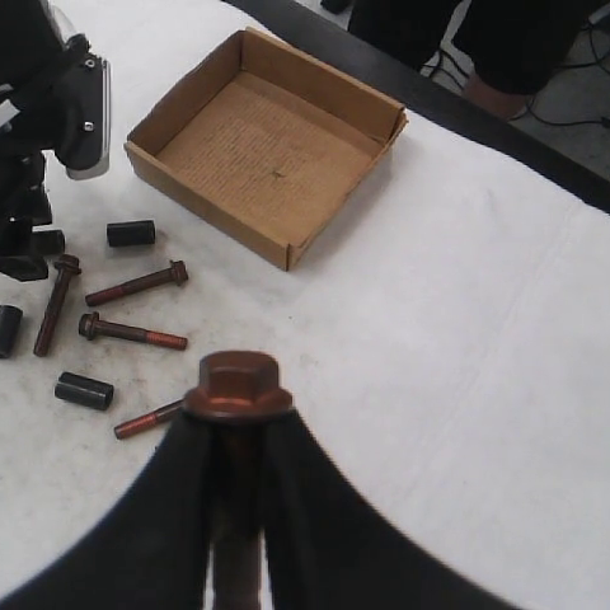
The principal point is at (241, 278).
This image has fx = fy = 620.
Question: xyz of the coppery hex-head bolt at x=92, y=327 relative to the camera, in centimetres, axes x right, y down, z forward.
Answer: [-10.2, 3.6, 43.2]

